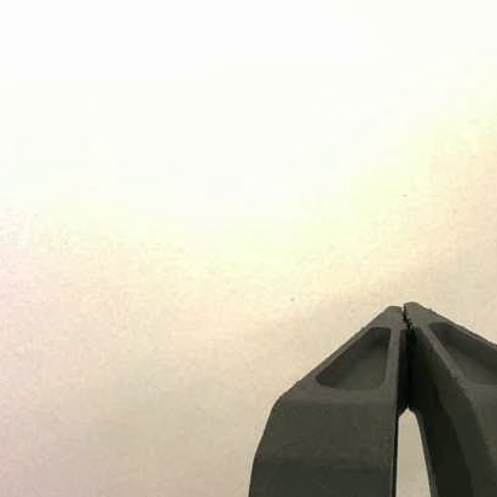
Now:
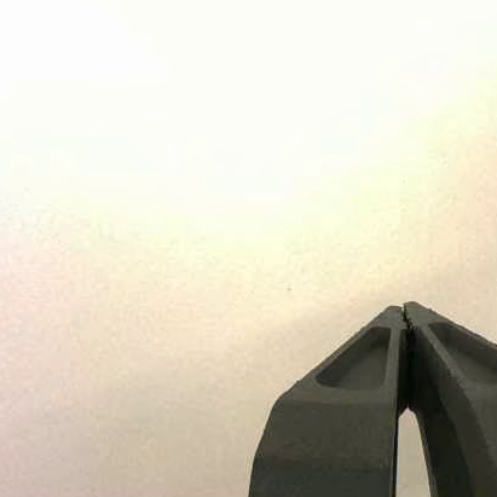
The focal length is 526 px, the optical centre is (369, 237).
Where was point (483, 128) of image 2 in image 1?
[483, 143]
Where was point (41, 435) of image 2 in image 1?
[49, 440]
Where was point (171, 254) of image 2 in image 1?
[177, 263]
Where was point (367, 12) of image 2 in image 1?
[371, 27]
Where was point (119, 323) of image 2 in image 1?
[125, 330]
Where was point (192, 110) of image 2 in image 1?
[199, 121]
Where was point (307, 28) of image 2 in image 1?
[312, 41]
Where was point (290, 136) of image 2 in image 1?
[295, 148]
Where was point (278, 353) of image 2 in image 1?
[281, 362]
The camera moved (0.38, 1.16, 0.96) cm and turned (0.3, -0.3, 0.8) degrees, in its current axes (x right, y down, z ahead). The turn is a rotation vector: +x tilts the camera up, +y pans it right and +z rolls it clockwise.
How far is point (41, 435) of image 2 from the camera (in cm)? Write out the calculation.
Same point in image 1: (49, 440)
Lens distortion: small
With the camera's turn undone = (49, 440) rotated by (-0.3, 0.3, -0.8) degrees = (55, 447)
Disparity in x = 55 - 41 = 14 px
Pixels from centre = 55 - 369 = -314 px
Depth = (focal length × move right - pixels from centre × move ahead) / disparity = (526 × 0.38 - (-314) × 0.96) / 14 = (199.88 - (-301.44)) / 14 = 501.32 / 14 = 35.8 cm
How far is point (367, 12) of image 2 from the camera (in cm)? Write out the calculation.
Same point in image 1: (371, 27)
Lens distortion: small
With the camera's turn undone = (371, 27) rotated by (-0.3, 0.3, -0.8) degrees = (371, 30)
Disparity in y = 30 - 12 = 18 px
Pixels from centre = 30 - 237 = -207 px
Depth = (focal length × move down - pixels from centre × move ahead) / disparity = (526 × 1.16 - (-207) × 0.96) / 18 = (610.16 - (-198.72)) / 18 = 808.88 / 18 = 44.9 cm
